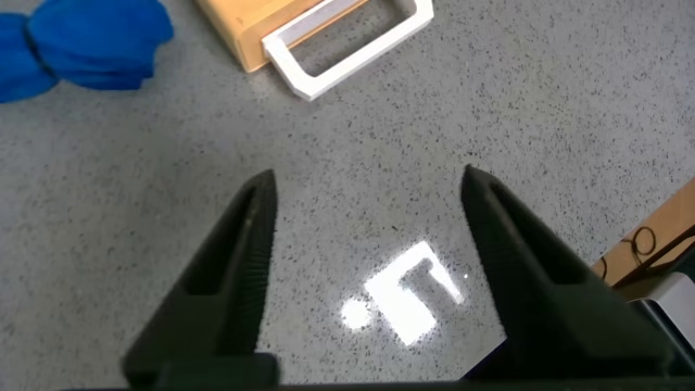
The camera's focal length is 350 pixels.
I want the one farther from the camera, the handle at (350, 39) or point (151, 340). Answer in a sentence.

Between point (151, 340) and the handle at (350, 39), the one that lies farther from the camera is the handle at (350, 39).

Work out how far point (286, 123) is from the camera's viewpoint. Answer in a sentence.

Point (286, 123) has a depth from the camera of 12.8 inches.

Could you estimate how far point (472, 52) is from the camera? Answer in a sentence.

From the viewpoint of this photo, point (472, 52) is 13.9 inches away.

how far away is point (78, 128) from the camera in this shot
Answer in a sentence.

Point (78, 128) has a depth from the camera of 11.9 inches.

What's the z-distance of point (79, 230) from the camera? Answer in a sentence.

The z-distance from the camera to point (79, 230) is 11.8 inches.

